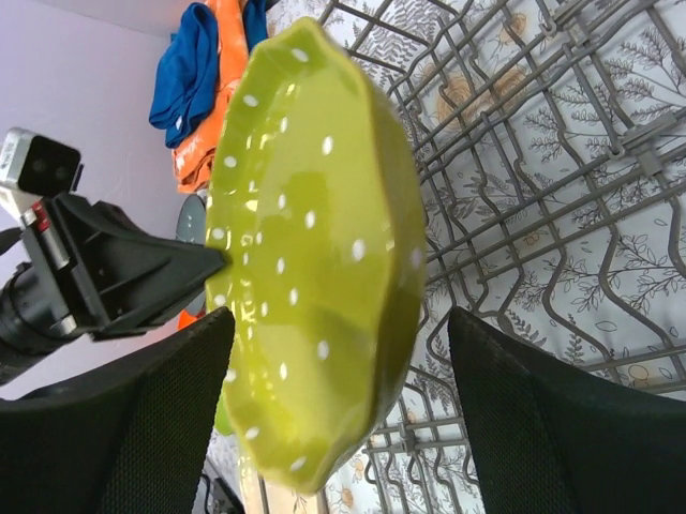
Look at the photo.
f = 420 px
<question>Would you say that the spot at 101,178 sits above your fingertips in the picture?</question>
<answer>Yes</answer>
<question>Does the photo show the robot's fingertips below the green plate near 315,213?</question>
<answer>Yes</answer>
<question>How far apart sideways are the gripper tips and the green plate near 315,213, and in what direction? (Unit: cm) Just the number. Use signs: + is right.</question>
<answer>-1.0</answer>
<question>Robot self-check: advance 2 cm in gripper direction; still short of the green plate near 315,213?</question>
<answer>Yes</answer>
